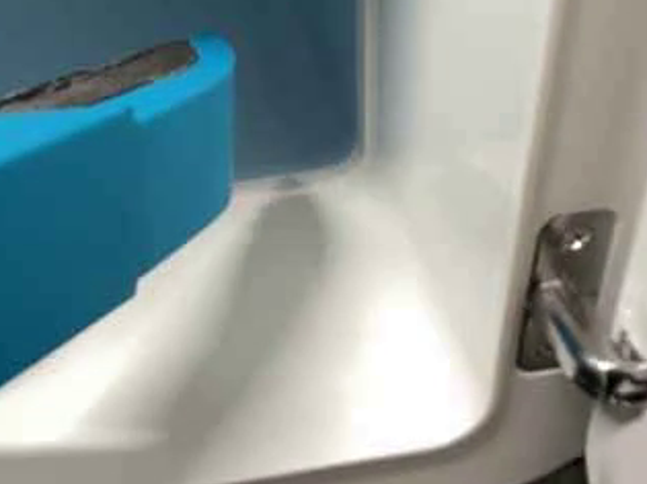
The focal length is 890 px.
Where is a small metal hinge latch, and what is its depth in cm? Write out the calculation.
Location: (561, 337)
Edges: (544, 227), (609, 404)
Span in pixels = √((609 - 544)² + (404 - 227)²) = 189 px
True span ≈ 2.8 cm
Distance from the camera = focal length × true span / span in pixels = 890 × 2.8 / 189 = 13.2 cm
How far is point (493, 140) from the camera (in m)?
0.141
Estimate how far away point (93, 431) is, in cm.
17.4
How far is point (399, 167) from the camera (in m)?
0.195
